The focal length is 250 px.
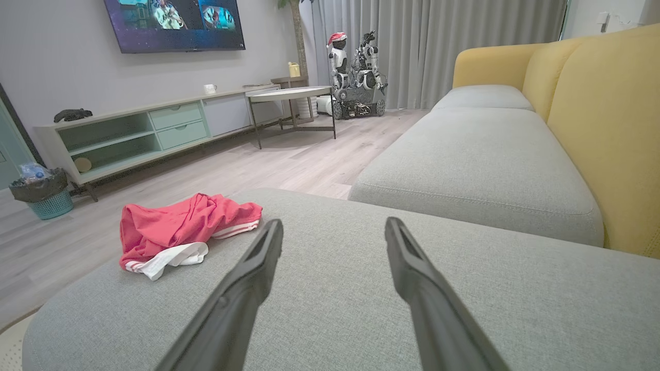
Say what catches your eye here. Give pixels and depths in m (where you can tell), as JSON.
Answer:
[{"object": "low cabinet", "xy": [144, 129], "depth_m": 1.896}, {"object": "small bin", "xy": [44, 193]}, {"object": "garment", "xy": [175, 232], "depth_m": 0.402}]

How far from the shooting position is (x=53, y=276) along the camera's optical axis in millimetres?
978

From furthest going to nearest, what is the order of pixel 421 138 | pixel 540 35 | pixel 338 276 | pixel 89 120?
pixel 540 35
pixel 89 120
pixel 421 138
pixel 338 276

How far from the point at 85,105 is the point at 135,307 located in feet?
7.193

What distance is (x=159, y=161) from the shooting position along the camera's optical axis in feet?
7.887

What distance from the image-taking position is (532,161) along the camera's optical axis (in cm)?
64.8

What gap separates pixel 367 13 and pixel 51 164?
3735mm

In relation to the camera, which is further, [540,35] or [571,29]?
[540,35]

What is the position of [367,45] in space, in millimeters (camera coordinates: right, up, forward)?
(472, 2041, 3184)

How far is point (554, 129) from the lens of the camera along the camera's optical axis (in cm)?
104.5

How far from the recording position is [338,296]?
0.297 metres

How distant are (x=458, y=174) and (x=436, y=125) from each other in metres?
0.491

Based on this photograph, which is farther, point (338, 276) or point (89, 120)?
point (89, 120)

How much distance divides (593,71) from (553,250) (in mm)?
806

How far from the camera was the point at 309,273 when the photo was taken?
33.4cm

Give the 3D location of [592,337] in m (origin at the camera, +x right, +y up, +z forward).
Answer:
(0.240, -0.121, 0.220)

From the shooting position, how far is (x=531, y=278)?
0.953ft

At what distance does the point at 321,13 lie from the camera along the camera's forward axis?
3.625 m
